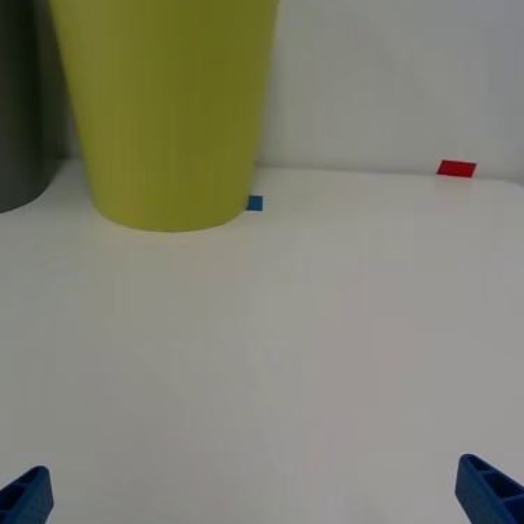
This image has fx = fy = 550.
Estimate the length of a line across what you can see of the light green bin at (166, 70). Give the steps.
Actual size ≈ 16.6 cm
Opposite edges: (65, 73), (265, 89)
Size in the image = √((265 - 65)² + (89 - 73)²) = 201 px
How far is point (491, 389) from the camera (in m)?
0.353
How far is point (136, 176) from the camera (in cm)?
46.7
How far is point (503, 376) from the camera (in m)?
0.363
